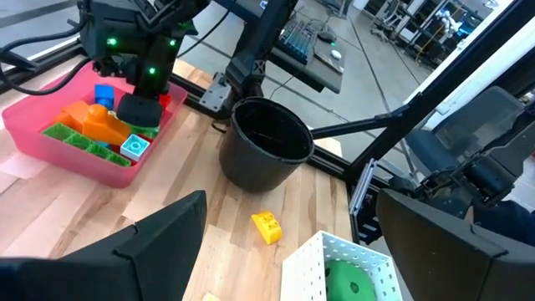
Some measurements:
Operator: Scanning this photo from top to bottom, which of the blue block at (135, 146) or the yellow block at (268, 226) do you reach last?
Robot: the yellow block
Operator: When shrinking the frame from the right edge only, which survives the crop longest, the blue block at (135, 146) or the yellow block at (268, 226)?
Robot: the blue block
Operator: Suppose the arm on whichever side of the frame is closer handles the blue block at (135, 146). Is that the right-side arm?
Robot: no
